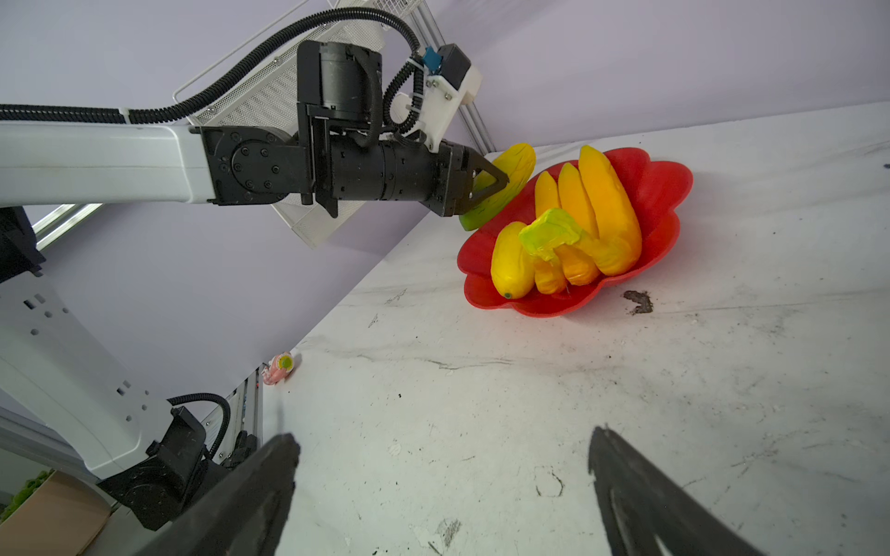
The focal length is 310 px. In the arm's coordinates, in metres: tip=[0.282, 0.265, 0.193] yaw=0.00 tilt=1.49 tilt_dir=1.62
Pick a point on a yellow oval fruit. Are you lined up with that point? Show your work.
Yellow oval fruit: at (511, 261)
Spot straight below the gripper: below the image
Gap right in the image ≈ 0.027 m
Gap up in the image ≈ 0.236 m
Image right, in the arm's axes = (cos(yaw), sin(yaw)) = (cos(0.00), sin(0.00)) = (1.000, 0.000)
Image up, in the arm's axes = (-sin(yaw), cos(yaw)) = (0.000, 1.000)
Move = gap right × image right + gap up × image up = 0.027 × (1.000, 0.000) + 0.236 × (0.000, 1.000) = (0.027, 0.236) m
Goal = tip + move = (0.282, 0.265) + (0.027, 0.236) = (0.309, 0.501) m
Distance to move = √(0.027² + 0.236²) = 0.238 m
Lined up (within 0.02 m)? 0.238 ≥ 0.02, so no
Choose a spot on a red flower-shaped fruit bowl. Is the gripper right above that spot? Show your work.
Red flower-shaped fruit bowl: at (656, 184)
Spot straight below the gripper: below the image
Gap right in the image ≈ 0.189 m
Gap up in the image ≈ 0.261 m
Image right, in the arm's axes = (cos(yaw), sin(yaw)) = (cos(0.00), sin(0.00)) = (1.000, 0.000)
Image up, in the arm's axes = (-sin(yaw), cos(yaw)) = (0.000, 1.000)
Move = gap right × image right + gap up × image up = 0.189 × (1.000, 0.000) + 0.261 × (0.000, 1.000) = (0.189, 0.261) m
Goal = tip + move = (0.282, 0.265) + (0.189, 0.261) = (0.471, 0.526) m
Distance to move = √(0.189² + 0.261²) = 0.322 m
Lined up (within 0.02 m)? 0.322 ≥ 0.02, so no
